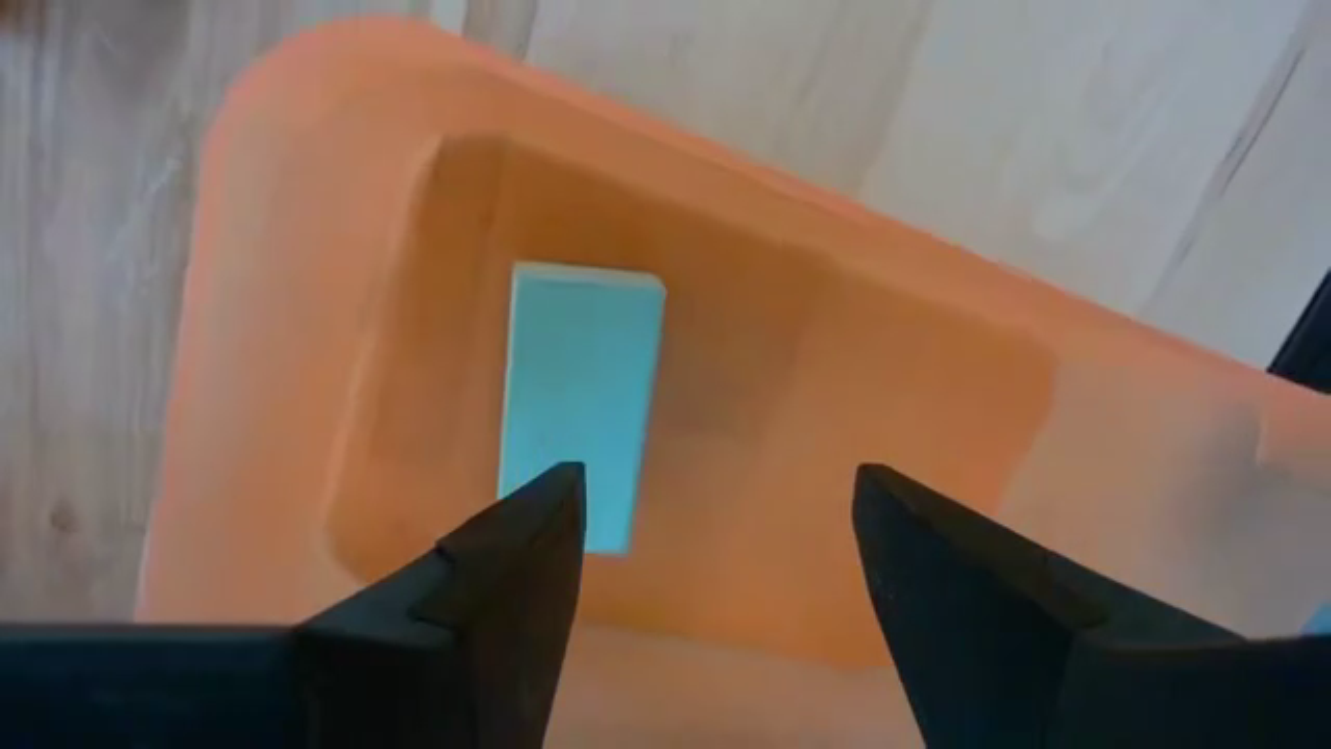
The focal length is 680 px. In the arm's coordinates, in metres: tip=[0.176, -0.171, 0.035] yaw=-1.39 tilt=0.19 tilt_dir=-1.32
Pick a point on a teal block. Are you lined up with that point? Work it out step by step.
Teal block: at (587, 406)
Spot straight below the gripper: (670, 388)
Offset right in the image ≈ -0.021 m
Offset up in the image ≈ 0.004 m
Image right, in the arm's axes = (cos(yaw), sin(yaw)) = (cos(-1.39), sin(-1.39)) = (0.180, -0.984)
Image up, in the arm's axes = (-sin(yaw), cos(yaw)) = (0.984, 0.180)
Move = offset right · image right + offset up · image up = -0.021 · (0.180, -0.984) + 0.004 · (0.984, 0.180) = (0.000, 0.021) m
Goal = tip + move = (0.176, -0.171) + (0.000, 0.021) = (0.176, -0.150) m
Distance to move = √(0.000² + 0.021²) = 0.021 m
Lined up (within 0.02 m)? 0.021 ≥ 0.02, so no
